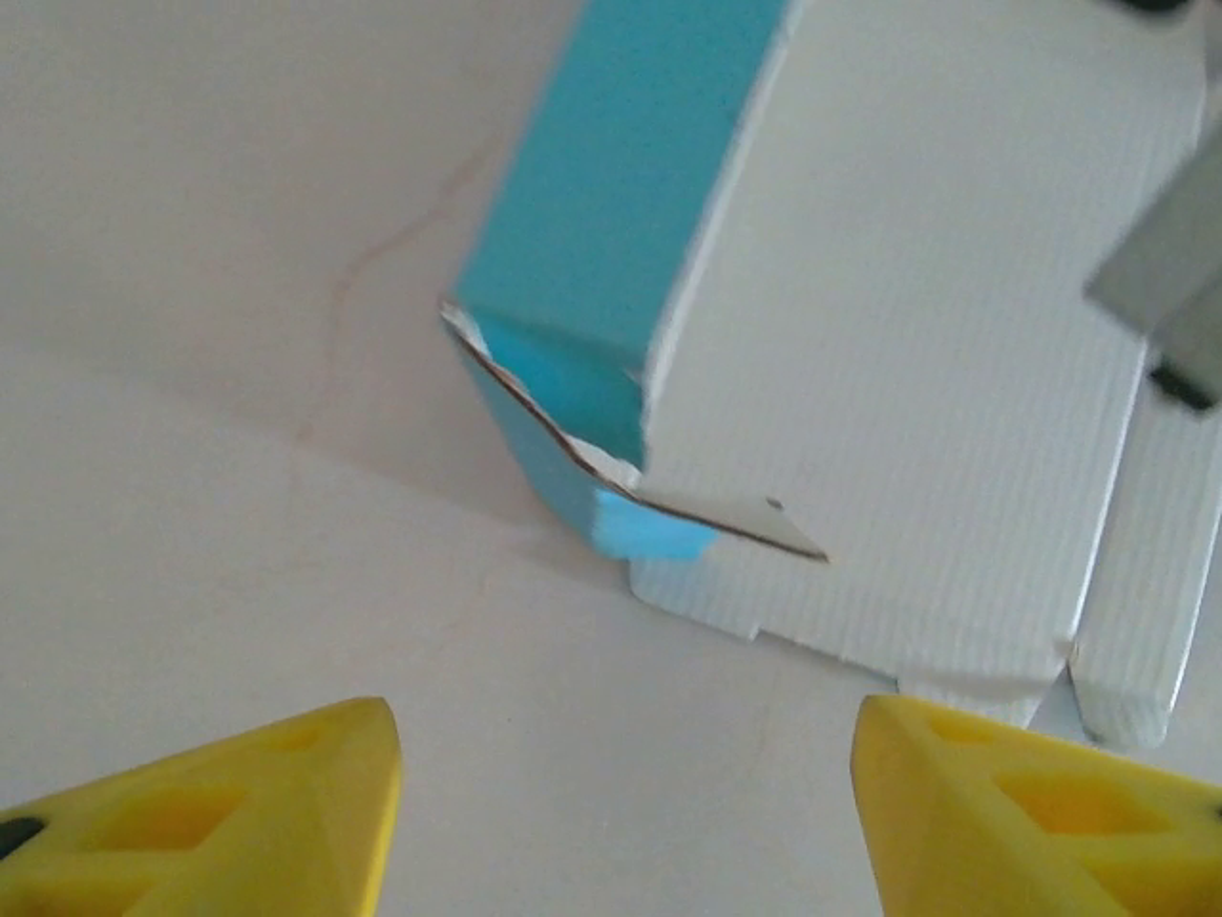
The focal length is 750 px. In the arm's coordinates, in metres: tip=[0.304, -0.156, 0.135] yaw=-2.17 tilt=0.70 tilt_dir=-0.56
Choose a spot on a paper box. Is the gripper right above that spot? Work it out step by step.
Paper box: pixel (770, 316)
Spot straight below the gripper: (640, 690)
Offset right in the picture ≈ 0.042 m
Offset up in the picture ≈ 0.109 m
Picture right, in the arm's axes = (cos(yaw), sin(yaw)) = (cos(-2.17), sin(-2.17)) = (-0.564, -0.826)
Picture up, in the arm's axes = (-sin(yaw), cos(yaw)) = (0.826, -0.564)
Move = offset right · picture right + offset up · picture up = 0.042 · (-0.564, -0.826) + 0.109 · (0.826, -0.564) = (0.066, -0.096) m
Target = tip + move = (0.304, -0.156) + (0.066, -0.096) = (0.370, -0.252) m
Length of the move = √(0.066² + (-0.096)²) = 0.116 m
Lined up (within 0.02 m)? 0.116 ≥ 0.02, so no
